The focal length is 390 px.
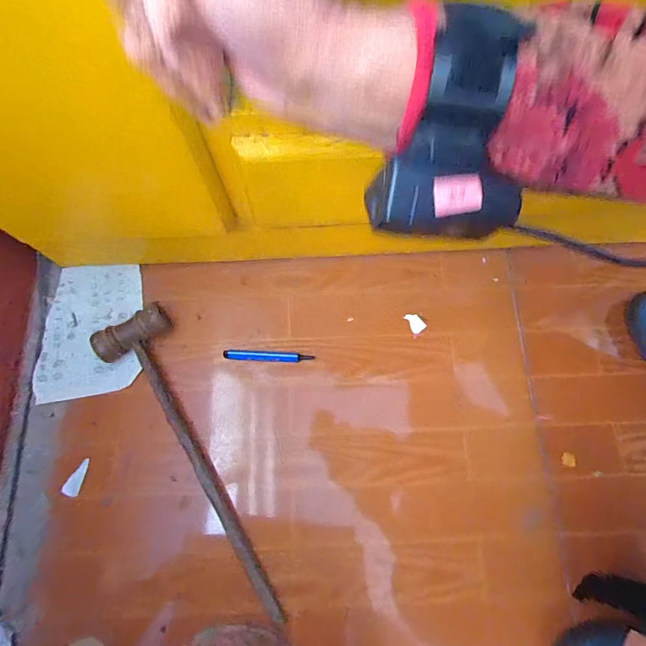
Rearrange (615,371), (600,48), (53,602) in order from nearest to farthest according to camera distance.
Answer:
(600,48), (53,602), (615,371)

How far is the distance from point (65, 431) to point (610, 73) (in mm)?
586

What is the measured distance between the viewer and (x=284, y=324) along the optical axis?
1.699 ft

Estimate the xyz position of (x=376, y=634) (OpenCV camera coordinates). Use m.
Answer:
(0.058, 0.339, 0.424)

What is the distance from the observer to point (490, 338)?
1.673 ft

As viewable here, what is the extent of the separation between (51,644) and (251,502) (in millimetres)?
249

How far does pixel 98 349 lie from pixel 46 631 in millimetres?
305

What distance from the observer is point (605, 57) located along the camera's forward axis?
161 mm

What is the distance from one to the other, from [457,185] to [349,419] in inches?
14.23

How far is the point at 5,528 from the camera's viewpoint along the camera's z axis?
17.66 inches

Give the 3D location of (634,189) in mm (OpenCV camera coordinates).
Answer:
(155, -67, 194)

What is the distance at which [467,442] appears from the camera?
47.7 cm

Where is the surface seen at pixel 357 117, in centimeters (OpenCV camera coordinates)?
(1.5, -9.3, 17.5)

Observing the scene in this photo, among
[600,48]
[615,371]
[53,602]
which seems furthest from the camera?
[615,371]

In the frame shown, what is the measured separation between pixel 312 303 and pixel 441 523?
0.31m

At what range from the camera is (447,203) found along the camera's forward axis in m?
0.17

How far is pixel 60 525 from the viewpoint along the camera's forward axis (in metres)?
0.45

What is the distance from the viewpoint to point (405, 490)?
465mm

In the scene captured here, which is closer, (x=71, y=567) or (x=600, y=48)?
(x=600, y=48)

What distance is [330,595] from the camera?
42.8 centimetres

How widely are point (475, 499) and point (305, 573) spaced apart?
0.699 feet
